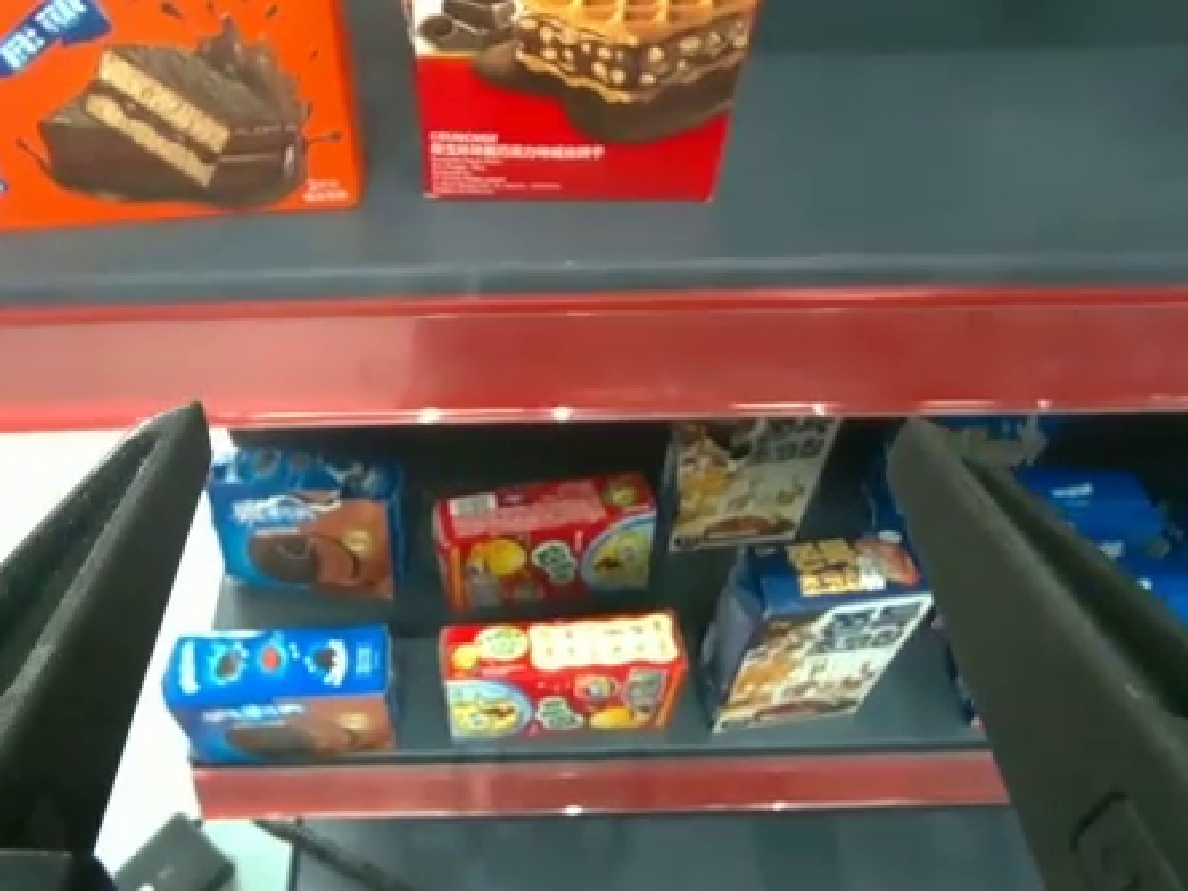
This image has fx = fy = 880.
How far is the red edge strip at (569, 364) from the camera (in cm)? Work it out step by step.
Real size: about 4.1 cm
Endpoints: (568, 296), (570, 419)
Size in pixels = sqrt((570 - 568)^2 + (419 - 296)^2) = 123 px
Distance from the camera = focal length * real size / size in pixels = 880 * 4.1 / 123 = 29.3 cm
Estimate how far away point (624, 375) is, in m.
0.284
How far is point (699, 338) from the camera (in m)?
0.277
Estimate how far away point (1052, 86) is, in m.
0.351
